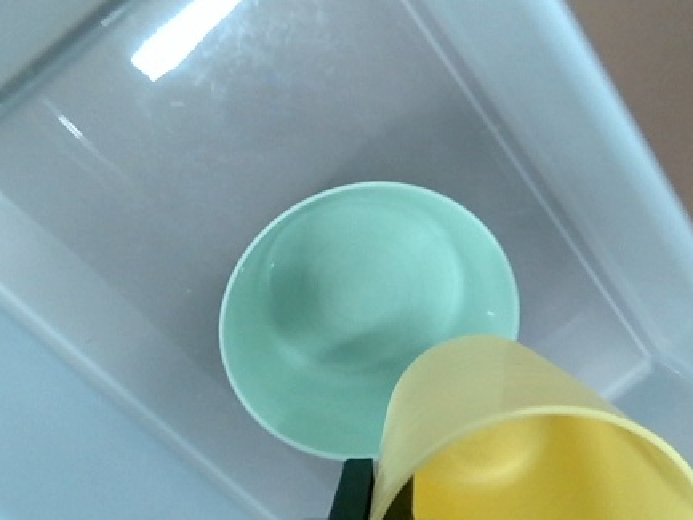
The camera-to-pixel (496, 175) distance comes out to 279 millimeters.
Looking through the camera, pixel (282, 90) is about 260 millimeters away.
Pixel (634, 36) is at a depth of 264 millimeters.
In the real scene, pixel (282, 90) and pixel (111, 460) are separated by 176 millimeters, point to point.
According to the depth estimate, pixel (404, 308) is 292 millimeters from the camera.
